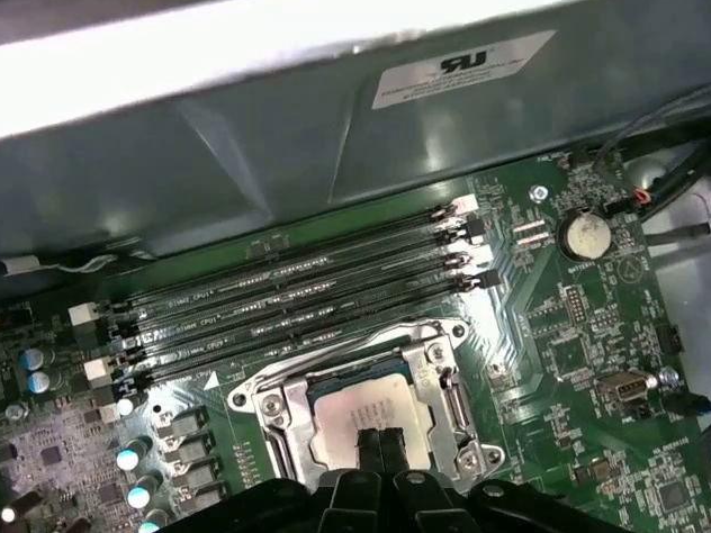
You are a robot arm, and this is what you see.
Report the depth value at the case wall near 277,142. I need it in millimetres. Looks like 88mm.
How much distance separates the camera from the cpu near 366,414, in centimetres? Maybe 17.7cm.
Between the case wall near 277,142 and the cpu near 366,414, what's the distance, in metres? Roughly 0.124m in a straight line.
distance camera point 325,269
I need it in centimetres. About 18.4cm.
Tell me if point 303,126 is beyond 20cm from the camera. no
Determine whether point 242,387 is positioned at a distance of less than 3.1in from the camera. no
